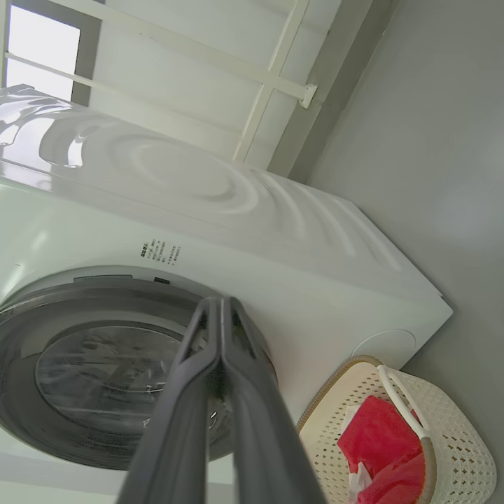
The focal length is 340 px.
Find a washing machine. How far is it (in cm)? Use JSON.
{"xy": [67, 225], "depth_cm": 41.7}
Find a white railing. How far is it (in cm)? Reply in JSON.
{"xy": [267, 75], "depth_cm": 108.2}
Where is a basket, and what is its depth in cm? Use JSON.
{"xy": [459, 478], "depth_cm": 34.8}
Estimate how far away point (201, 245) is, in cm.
43.2
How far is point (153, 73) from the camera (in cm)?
110.9
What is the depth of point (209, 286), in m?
0.463
